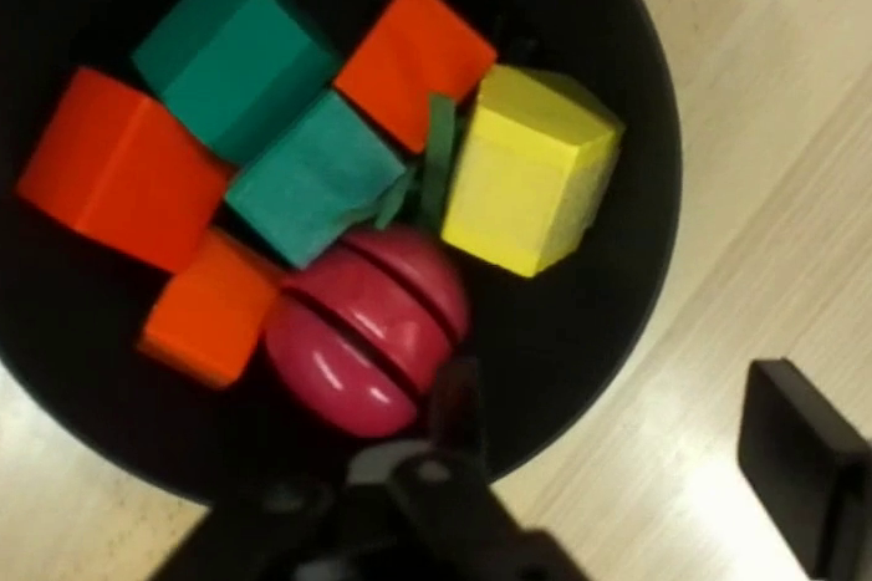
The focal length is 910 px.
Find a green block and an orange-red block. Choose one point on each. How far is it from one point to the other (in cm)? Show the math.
Green block: at (235, 62), depth ~ 21.6 cm
Orange-red block: at (125, 181), depth ~ 21.8 cm
Gap in the image plane ~ 3.9 cm
Depth gap = 21.8 - 21.6 = 0.2 cm
Straight-line distance = sqrt(gap in the image plane**2 + depth gap**2) = sqrt(3.9**2 + 0.2**2) = 3.9 cm
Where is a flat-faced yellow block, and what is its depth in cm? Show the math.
Position in the image: (540, 152)
Edges: (506, 268), (562, 76)
Apparent size = sqrt((562 - 506)**2 + (268 - 76)**2) = 200 px
Actual size ~ 5.0 cm
Depth = focal length * actual size / apparent size = 910 * 5.0 / 200 = 22.8 cm
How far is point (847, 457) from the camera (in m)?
0.131
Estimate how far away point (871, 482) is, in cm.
12.1
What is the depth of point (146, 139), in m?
0.217
